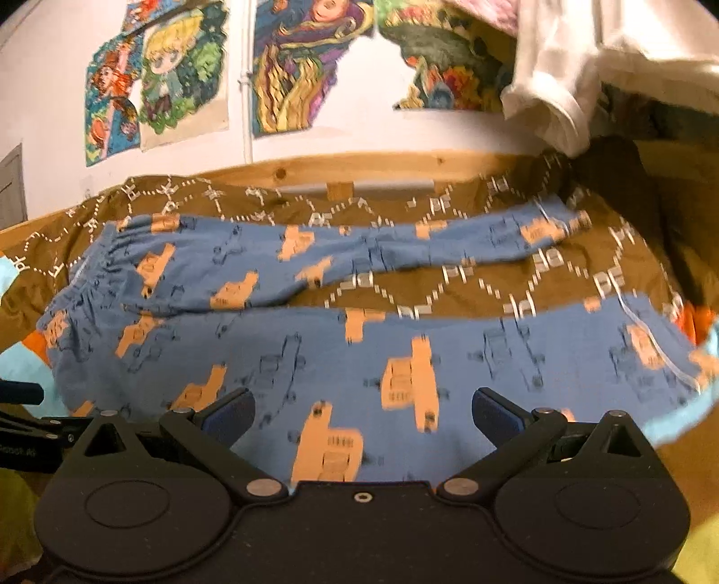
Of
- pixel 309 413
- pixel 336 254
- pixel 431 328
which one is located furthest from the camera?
pixel 336 254

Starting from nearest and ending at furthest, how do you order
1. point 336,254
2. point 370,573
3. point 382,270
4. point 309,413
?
point 370,573
point 309,413
point 382,270
point 336,254

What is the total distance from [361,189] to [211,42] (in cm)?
50.6

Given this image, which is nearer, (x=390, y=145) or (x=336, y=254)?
(x=336, y=254)

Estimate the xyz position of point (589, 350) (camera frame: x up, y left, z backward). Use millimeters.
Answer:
(-31, -167, -207)

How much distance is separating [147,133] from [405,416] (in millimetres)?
827

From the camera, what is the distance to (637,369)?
169 millimetres

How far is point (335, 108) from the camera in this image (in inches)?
22.17

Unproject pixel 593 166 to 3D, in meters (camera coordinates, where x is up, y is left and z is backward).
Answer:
(0.197, -0.319, -0.354)

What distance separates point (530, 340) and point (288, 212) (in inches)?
16.39

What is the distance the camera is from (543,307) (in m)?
0.272

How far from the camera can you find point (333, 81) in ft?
1.772

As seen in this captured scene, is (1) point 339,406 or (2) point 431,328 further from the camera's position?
(2) point 431,328

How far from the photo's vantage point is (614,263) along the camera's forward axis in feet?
0.845

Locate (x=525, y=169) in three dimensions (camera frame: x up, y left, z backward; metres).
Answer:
(0.203, -0.237, -0.420)

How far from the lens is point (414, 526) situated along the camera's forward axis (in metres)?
0.046

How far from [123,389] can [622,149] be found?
0.676 m

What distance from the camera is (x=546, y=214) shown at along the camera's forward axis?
1.138 ft

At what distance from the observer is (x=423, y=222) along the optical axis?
47.9 cm

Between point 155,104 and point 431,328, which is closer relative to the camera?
point 431,328

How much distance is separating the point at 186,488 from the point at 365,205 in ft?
1.735

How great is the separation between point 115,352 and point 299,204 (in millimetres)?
368

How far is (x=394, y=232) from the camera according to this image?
0.447 meters
